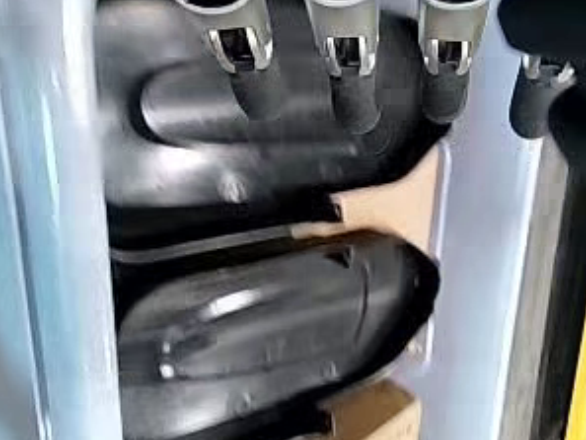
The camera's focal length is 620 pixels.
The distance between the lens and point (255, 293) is 37.6 cm.
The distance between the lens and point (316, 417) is 42.5 cm.
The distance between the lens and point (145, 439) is 36.4 cm.
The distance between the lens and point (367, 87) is 17.2 cm.
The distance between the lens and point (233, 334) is 37.7 cm.
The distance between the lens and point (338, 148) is 39.1 cm.
